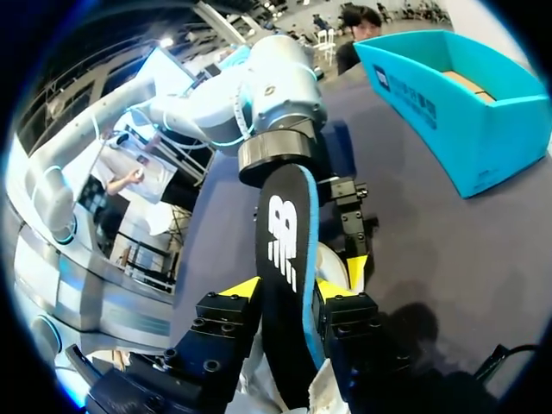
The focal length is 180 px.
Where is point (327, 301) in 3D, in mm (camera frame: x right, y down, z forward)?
(21, 47, 86)

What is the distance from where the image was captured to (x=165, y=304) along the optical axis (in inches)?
24.03

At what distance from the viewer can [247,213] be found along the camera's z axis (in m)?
0.376

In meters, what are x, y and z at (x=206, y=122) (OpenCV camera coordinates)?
(-0.126, -0.138, 0.237)

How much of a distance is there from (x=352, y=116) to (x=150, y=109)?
1.730ft

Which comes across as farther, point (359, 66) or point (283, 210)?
point (359, 66)

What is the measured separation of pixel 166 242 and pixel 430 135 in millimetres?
3226

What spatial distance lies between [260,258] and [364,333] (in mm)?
85

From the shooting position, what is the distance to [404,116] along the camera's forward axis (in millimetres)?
250

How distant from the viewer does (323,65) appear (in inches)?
114.99

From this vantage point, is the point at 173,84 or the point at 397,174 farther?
the point at 173,84

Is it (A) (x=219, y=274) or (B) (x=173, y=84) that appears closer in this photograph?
(A) (x=219, y=274)

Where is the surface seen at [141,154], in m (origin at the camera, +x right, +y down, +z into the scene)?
(-1.160, -0.452, 1.030)

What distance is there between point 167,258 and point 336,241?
2.784 m

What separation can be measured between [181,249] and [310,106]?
2.529 m

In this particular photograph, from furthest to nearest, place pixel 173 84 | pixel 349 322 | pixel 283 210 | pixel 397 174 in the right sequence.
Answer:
pixel 173 84
pixel 397 174
pixel 283 210
pixel 349 322

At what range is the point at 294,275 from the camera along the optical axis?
0.328ft

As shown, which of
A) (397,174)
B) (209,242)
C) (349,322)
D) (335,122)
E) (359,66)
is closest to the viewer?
(349,322)

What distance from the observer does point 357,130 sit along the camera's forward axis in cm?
31.6

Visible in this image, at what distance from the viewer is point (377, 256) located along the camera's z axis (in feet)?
0.635

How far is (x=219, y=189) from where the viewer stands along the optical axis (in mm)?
517

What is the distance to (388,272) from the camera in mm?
176

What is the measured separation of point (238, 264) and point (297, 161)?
243mm
